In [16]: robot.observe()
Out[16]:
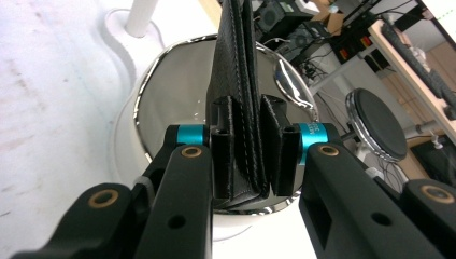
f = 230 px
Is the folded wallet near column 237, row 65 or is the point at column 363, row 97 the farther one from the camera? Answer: the point at column 363, row 97
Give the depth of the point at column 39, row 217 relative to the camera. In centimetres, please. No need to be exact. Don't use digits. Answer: fifteen centimetres
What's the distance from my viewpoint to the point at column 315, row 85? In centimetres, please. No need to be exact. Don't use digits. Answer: one hundred sixty-eight centimetres
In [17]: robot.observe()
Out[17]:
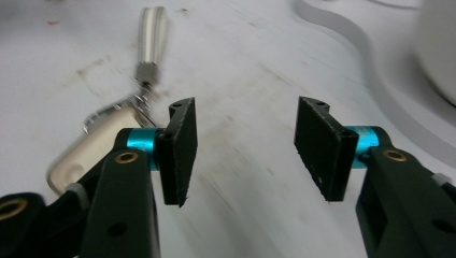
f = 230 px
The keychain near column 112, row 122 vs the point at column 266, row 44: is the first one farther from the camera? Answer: no
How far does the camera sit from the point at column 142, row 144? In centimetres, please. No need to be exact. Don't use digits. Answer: eight centimetres
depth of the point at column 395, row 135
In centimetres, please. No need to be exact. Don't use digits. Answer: sixteen centimetres
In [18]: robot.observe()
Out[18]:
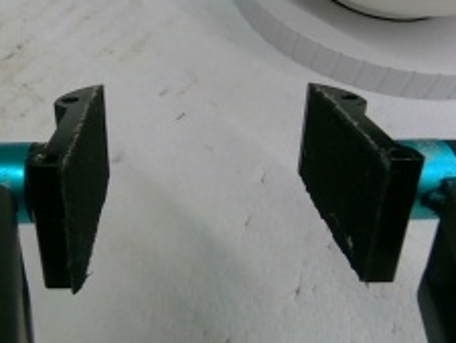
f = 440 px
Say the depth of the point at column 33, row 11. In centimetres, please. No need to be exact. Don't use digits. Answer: twenty-one centimetres
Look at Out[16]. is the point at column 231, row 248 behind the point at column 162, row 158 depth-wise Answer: yes
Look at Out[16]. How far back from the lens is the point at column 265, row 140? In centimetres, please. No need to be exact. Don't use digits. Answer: ten centimetres
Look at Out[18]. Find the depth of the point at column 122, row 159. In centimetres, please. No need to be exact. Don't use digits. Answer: seventeen centimetres
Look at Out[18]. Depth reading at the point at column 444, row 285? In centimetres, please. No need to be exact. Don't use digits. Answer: eight centimetres
